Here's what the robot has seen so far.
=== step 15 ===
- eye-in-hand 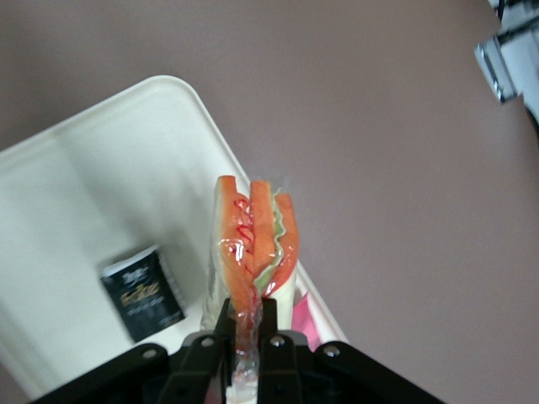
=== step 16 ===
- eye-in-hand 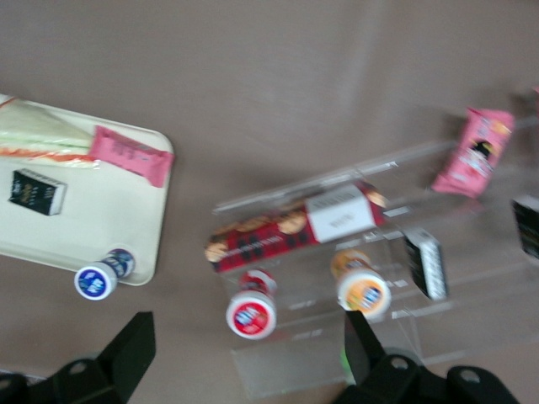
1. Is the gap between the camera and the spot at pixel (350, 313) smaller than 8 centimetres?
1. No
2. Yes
1.
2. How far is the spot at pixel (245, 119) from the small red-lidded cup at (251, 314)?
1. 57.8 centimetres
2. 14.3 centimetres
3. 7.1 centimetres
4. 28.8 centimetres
4.
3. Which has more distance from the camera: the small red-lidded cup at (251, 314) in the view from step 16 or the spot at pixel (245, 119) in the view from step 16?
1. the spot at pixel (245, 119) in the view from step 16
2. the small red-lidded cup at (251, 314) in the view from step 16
1.
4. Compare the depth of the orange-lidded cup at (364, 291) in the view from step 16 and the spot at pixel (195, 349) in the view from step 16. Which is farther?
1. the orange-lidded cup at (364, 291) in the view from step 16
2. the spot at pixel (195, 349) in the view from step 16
2.
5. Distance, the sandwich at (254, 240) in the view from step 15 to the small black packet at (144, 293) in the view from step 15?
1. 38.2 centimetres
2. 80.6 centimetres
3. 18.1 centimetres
3.
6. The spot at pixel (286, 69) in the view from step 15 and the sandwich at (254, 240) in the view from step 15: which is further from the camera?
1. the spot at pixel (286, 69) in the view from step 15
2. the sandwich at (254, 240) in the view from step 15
1.
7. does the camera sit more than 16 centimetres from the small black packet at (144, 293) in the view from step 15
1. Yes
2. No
1.
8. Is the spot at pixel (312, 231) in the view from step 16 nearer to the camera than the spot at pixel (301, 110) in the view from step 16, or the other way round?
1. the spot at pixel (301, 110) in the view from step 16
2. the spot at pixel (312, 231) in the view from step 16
2.
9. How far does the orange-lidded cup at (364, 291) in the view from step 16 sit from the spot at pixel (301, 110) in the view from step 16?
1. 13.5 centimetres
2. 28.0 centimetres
2.
